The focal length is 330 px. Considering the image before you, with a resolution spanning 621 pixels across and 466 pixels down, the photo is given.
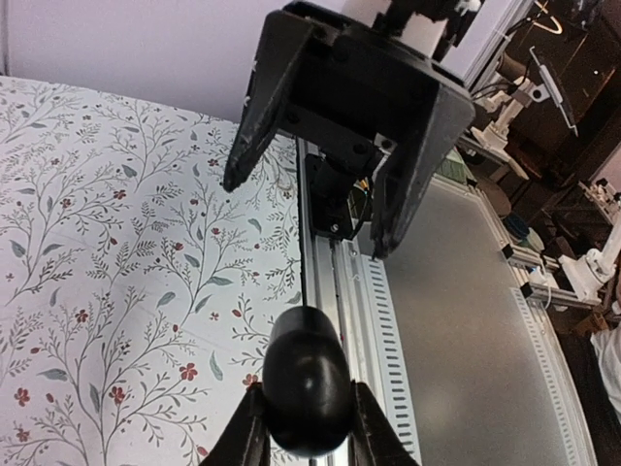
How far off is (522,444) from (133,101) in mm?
878

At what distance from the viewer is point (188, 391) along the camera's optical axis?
0.888ft

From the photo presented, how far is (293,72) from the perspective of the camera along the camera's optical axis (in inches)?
5.11

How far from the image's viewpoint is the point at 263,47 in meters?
0.115

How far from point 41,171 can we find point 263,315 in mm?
368

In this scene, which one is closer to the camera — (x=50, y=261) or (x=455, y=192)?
(x=50, y=261)

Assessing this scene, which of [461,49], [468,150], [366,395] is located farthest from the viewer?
[468,150]

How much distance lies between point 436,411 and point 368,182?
40.5 cm

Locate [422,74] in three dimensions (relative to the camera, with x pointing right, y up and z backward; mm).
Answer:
(51, 69, -131)

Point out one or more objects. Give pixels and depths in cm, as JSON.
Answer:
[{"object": "case", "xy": [306, 374], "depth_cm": 7.6}]

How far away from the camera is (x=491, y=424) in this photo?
1.168ft

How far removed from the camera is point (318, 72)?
0.516 ft

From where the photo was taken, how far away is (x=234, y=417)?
7.0 centimetres

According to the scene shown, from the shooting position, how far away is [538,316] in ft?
1.880

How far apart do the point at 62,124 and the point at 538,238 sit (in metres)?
2.844

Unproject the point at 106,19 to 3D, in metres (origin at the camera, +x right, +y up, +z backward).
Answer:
(-0.391, 0.404, -0.472)

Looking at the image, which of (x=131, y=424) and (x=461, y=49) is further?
(x=461, y=49)

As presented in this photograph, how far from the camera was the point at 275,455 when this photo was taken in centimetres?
5.8
